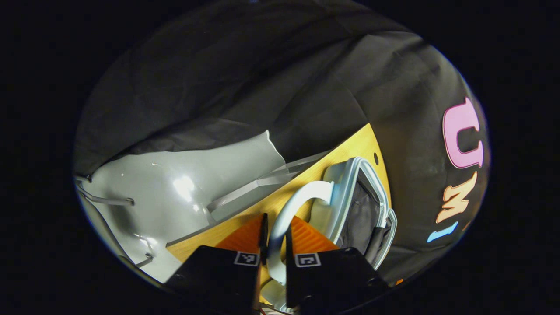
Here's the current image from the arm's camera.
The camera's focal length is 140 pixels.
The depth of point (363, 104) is 49.4 centimetres.
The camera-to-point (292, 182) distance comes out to 16.5 centimetres.
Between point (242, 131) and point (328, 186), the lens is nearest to point (328, 186).
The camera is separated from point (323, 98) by 59.8 centimetres.
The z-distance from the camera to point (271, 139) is 100.3 centimetres.
